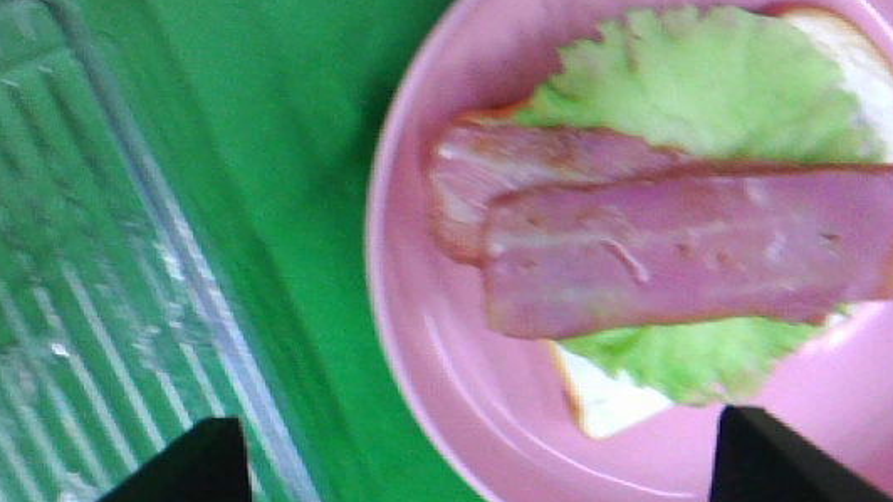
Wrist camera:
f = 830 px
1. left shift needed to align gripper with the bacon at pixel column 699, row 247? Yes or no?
No.
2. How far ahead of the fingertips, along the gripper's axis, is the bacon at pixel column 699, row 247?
4.9 inches.
